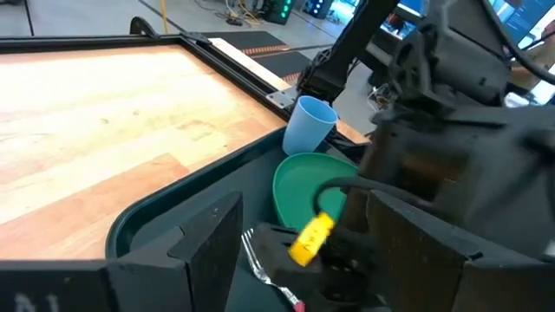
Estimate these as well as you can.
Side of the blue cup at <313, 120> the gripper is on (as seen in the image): left
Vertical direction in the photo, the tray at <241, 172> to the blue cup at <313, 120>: up.
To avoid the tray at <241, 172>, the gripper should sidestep right.
